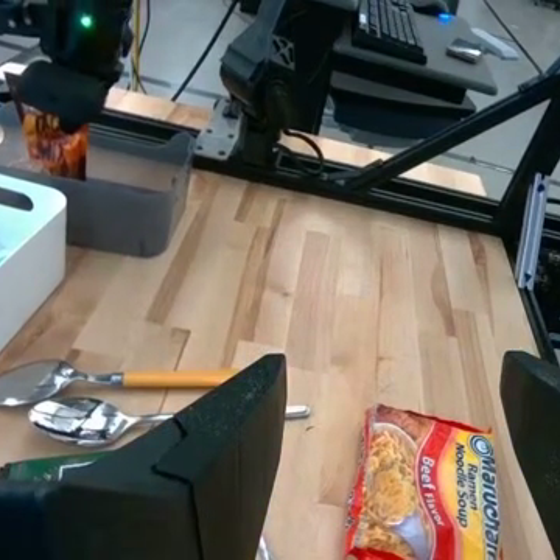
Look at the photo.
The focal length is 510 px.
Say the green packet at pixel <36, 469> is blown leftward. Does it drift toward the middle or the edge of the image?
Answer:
the edge
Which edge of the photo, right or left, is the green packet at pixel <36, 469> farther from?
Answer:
right
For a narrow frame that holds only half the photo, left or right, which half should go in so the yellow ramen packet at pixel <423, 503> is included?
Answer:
right
